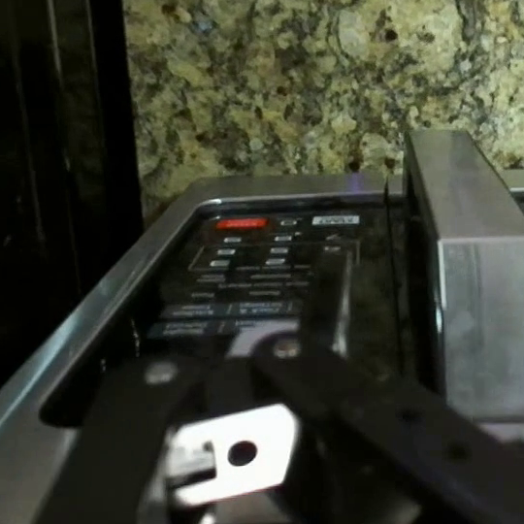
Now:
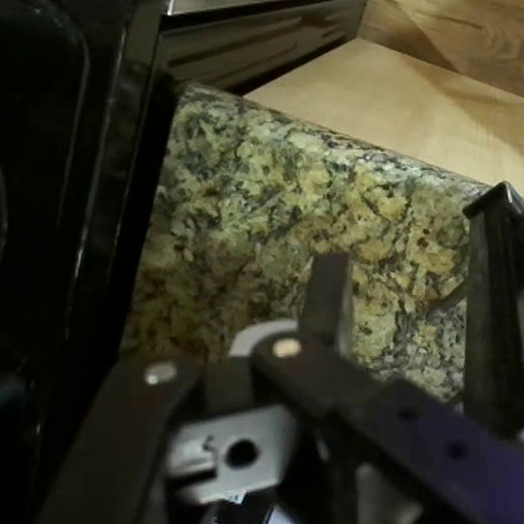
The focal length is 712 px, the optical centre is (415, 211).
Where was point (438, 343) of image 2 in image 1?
[517, 25]
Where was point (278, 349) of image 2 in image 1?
on the gripper
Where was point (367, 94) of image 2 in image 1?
out of view
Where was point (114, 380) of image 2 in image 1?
on the gripper
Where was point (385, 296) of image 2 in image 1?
out of view
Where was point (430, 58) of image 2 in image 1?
out of view
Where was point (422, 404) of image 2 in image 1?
on the gripper
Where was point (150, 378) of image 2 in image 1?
on the gripper
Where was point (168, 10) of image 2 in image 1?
out of view
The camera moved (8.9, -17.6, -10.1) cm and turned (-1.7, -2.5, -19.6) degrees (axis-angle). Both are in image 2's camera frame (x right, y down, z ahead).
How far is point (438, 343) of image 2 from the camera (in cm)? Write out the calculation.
Match in image 1: (517, 25)
Lens distortion: small
Corrected for the turn = (517, 25) rotated by (1.7, 2.5, 19.6) degrees = (610, 52)
Shift in y = 52 - 343 = -291 px
Pixels from centre = 52 - 211 = -159 px
Depth = (focal length * move down - pixels from centre * move ahead) / shift = (712 * (-17.6) - (-159) * (-10.1)) / (-291) = (-12531.2 - 1605.9) / (-291) = -14137.1 / (-291) = 48.6 cm
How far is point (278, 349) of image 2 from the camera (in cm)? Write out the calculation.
Match in image 1: it moves with the camera, so can't triangulate
Depth ≈ 11.3 cm
